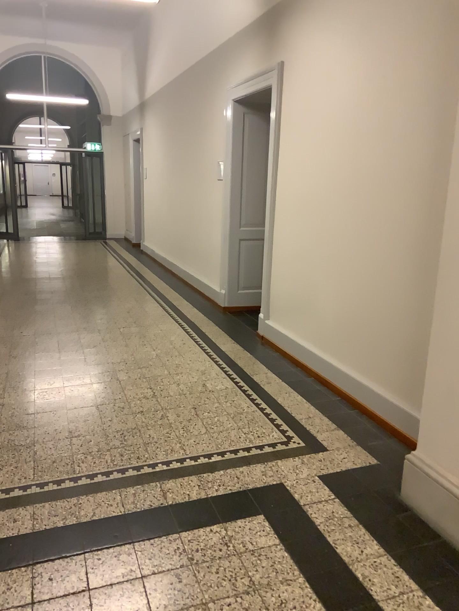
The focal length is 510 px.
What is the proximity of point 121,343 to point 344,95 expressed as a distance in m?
2.78

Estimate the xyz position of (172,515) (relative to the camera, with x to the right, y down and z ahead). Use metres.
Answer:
(-0.26, 0.99, 2.32)

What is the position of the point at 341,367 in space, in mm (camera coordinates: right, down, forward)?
(840, 511, 3762)

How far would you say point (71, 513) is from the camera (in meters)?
2.31

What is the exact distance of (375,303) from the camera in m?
3.33

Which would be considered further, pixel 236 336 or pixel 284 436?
pixel 236 336

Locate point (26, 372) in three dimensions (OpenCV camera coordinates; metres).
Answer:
(-1.56, 0.57, 3.91)

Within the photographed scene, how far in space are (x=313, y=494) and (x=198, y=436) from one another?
2.68ft

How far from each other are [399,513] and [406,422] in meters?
0.74

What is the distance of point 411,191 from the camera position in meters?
2.94

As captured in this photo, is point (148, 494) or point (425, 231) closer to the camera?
point (148, 494)

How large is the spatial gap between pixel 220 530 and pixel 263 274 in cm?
302

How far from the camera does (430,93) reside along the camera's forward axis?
9.05 feet

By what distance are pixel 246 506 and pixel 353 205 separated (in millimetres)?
2119

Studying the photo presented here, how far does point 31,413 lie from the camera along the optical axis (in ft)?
10.7

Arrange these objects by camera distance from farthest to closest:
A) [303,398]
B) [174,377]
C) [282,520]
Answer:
[174,377] → [303,398] → [282,520]

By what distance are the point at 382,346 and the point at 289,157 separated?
191cm

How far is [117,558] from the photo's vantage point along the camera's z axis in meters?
2.06

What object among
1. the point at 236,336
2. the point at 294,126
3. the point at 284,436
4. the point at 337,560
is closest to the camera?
the point at 337,560

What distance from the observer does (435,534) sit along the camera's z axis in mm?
2262

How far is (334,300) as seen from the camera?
3807 mm

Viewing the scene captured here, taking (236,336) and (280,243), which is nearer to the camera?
(280,243)

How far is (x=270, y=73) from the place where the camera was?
14.9ft
